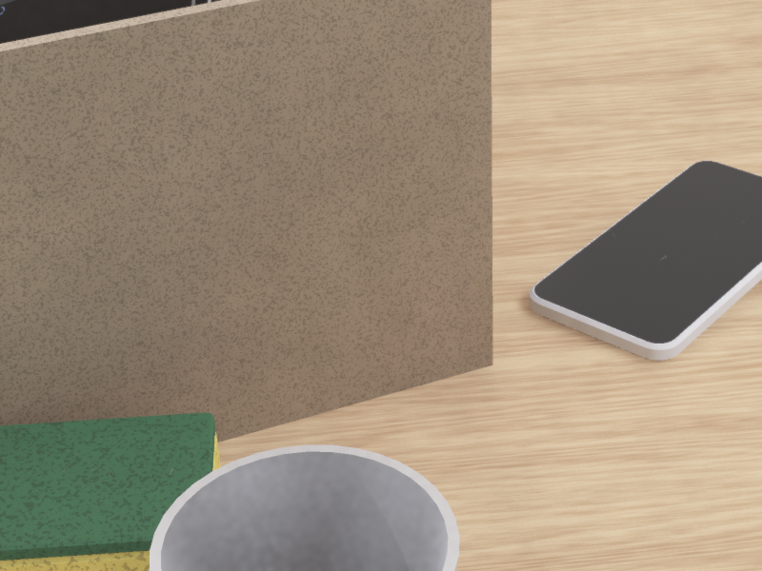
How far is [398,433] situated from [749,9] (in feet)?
1.366

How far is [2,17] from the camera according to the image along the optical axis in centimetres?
57.0

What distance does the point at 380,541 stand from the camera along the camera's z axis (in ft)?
1.464

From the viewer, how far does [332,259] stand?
561mm

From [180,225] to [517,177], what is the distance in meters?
0.248

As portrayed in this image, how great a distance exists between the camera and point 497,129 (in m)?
0.778

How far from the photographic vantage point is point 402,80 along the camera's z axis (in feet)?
1.752

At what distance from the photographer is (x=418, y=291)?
58.3 centimetres

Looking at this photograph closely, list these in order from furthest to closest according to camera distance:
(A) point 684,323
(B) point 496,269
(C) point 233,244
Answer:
(B) point 496,269 → (A) point 684,323 → (C) point 233,244

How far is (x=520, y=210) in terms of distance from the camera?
713mm

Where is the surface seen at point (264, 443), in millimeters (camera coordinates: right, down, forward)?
(-43, 59, 582)

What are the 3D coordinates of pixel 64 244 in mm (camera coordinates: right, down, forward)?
(-104, -14, 517)

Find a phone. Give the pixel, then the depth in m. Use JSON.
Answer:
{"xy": [663, 265], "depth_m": 0.655}

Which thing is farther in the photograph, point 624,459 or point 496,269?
point 496,269

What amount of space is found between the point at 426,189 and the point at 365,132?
0.036 m

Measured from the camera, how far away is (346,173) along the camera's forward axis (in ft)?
1.787

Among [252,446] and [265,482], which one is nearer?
[265,482]

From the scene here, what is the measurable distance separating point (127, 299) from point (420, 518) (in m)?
0.156
